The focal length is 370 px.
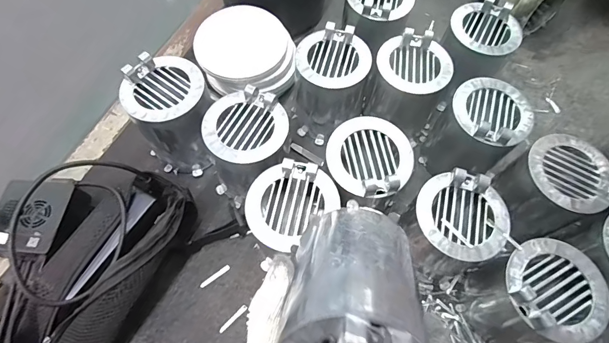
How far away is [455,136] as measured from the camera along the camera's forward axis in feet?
1.39

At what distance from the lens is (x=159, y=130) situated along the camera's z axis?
0.39 meters

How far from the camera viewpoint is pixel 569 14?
61.7 cm

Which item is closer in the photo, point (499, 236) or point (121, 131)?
point (499, 236)

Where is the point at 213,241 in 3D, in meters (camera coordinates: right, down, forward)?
(-0.107, 0.082, 0.440)

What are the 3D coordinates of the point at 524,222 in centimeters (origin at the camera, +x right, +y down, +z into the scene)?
(24.4, 5.7, 40.4)

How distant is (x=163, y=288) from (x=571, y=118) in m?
0.60

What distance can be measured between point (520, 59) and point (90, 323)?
670 millimetres

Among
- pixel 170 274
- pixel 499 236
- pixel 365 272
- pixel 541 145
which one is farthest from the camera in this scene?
pixel 170 274

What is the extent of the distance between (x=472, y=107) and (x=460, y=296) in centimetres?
21.3

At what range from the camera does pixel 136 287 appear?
1.139 feet

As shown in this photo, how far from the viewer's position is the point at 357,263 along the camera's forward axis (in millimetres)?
216

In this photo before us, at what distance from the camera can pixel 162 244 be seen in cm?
34.5

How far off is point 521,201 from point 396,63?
0.20 meters

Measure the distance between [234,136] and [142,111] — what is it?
9.6 centimetres

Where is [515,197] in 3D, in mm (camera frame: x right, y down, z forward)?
(231, 28, 397)

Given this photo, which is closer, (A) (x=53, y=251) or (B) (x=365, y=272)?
(B) (x=365, y=272)

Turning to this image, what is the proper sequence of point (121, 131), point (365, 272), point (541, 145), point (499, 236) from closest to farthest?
point (365, 272) → point (499, 236) → point (541, 145) → point (121, 131)

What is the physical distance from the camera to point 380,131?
381 mm

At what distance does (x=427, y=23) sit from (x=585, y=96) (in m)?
0.26

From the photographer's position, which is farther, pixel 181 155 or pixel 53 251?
pixel 181 155

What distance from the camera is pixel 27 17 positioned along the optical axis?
0.79m

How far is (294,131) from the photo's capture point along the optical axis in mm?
506
